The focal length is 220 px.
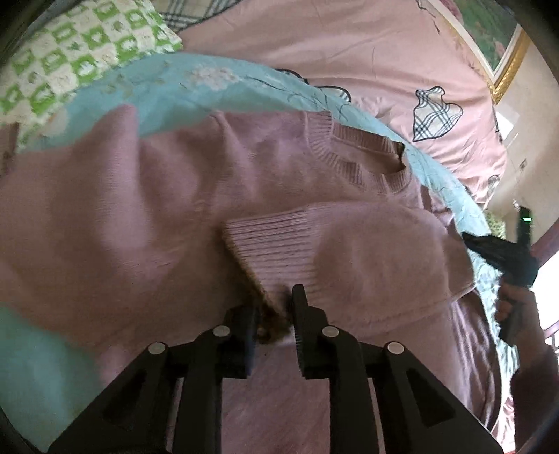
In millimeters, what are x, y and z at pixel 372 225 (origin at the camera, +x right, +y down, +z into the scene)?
(94, -10, 195)

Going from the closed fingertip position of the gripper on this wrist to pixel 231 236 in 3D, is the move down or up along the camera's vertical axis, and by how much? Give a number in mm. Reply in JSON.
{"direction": "up", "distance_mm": 34}

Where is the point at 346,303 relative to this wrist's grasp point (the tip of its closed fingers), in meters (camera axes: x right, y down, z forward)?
(0.052, 0.014, 0.014)

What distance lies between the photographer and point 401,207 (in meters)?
0.244

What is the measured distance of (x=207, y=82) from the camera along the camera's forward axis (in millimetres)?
224

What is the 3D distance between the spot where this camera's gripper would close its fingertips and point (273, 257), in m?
0.022

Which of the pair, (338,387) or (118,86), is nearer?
(338,387)

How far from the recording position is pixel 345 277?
153 mm

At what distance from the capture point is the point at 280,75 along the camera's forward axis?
297mm

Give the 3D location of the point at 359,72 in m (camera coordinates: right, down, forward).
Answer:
(0.160, -0.311, 0.303)

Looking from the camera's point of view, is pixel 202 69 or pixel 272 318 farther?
pixel 202 69

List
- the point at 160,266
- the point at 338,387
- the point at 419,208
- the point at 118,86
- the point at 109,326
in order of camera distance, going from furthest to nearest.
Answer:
the point at 419,208
the point at 118,86
the point at 160,266
the point at 109,326
the point at 338,387

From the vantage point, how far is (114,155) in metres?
0.106

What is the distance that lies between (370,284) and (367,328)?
3.7 centimetres

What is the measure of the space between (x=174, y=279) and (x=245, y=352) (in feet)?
0.205

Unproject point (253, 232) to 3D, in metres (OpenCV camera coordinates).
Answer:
(-0.014, -0.002, 0.141)

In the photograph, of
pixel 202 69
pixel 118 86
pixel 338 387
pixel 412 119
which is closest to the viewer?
pixel 338 387

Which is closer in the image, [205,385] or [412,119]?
[205,385]

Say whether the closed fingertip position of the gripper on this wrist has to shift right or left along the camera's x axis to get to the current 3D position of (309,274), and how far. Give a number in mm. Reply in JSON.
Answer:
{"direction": "right", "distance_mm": 23}

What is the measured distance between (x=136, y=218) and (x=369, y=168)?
263 mm

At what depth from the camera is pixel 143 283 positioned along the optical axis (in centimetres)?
9.8

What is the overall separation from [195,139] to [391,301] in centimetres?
22.3

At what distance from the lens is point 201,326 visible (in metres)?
0.102

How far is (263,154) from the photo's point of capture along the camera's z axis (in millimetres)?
188

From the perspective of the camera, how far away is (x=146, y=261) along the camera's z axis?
0.105 metres

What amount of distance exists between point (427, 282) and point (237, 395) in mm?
226

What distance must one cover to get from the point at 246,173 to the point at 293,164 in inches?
2.09
